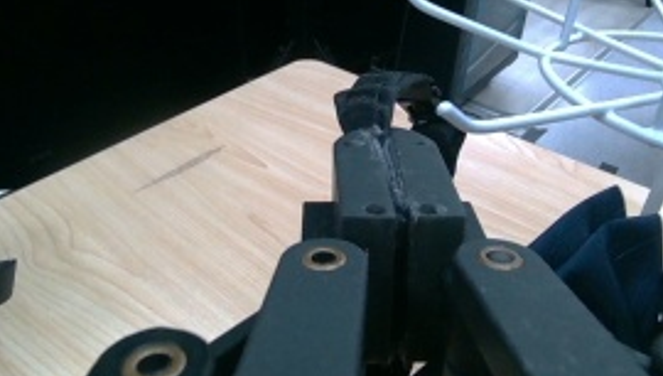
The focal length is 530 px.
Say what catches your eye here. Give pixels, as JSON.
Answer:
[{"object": "dark strap", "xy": [384, 101]}]

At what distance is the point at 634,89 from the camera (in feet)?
6.512

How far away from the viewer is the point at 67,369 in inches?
12.17

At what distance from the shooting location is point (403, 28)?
1374mm

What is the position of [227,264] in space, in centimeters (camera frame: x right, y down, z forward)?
(-7.2, 5.2, 37.4)

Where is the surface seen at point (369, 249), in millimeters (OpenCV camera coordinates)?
(6, 9, 83)

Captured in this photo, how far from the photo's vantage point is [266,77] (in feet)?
1.937

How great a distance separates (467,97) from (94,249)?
161.5 cm

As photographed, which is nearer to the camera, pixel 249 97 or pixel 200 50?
pixel 249 97

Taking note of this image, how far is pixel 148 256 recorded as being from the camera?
37.8 centimetres

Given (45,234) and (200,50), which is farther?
(200,50)

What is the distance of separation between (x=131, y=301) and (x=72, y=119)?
0.893 metres

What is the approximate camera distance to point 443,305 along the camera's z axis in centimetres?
8.4

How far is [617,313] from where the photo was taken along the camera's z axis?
0.469 ft

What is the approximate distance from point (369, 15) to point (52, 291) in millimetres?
1236

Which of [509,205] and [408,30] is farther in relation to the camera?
[408,30]

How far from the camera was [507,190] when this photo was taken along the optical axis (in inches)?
17.49

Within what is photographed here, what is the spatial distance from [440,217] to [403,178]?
0.013 meters
